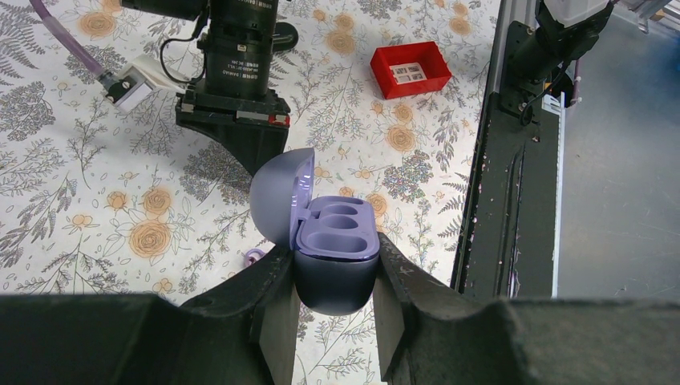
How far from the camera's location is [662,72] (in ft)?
2.157

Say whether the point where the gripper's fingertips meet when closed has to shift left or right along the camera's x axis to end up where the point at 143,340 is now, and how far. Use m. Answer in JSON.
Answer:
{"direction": "left", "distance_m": 0.018}

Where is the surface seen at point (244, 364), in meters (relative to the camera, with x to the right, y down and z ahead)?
(-0.017, 0.030, 0.062)

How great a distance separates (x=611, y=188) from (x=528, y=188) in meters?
0.155

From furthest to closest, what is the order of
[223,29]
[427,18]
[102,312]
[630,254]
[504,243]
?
[427,18] → [630,254] → [504,243] → [223,29] → [102,312]

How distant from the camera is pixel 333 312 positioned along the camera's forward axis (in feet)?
0.360

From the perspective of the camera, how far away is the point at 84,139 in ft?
1.234

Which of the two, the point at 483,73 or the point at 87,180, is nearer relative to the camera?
the point at 87,180

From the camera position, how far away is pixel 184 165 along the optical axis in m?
0.391

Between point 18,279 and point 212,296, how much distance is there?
1.210 feet

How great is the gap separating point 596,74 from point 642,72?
116 mm

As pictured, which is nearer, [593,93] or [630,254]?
[630,254]

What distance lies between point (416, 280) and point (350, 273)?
20 mm

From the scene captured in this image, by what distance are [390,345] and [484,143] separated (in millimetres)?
468

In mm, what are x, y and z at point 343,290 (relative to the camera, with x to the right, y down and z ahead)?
(1, 28, 104)

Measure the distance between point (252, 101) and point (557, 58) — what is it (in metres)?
0.454

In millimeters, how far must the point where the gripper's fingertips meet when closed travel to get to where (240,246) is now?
253

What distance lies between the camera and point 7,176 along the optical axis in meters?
0.347

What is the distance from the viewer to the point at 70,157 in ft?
1.201

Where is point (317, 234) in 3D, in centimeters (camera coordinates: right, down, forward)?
(-0.8, 1.2, 11.1)

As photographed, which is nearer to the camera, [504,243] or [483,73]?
[504,243]

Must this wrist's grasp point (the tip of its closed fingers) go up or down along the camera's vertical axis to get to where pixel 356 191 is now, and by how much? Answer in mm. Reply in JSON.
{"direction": "up", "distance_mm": 25}

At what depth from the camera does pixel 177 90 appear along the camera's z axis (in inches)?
11.73

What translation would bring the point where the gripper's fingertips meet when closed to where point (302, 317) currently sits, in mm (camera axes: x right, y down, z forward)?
(-39, 109, 215)

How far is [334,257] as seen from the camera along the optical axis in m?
0.100

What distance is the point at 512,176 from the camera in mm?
489

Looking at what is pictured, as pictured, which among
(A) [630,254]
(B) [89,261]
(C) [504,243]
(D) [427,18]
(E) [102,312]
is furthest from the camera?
(D) [427,18]
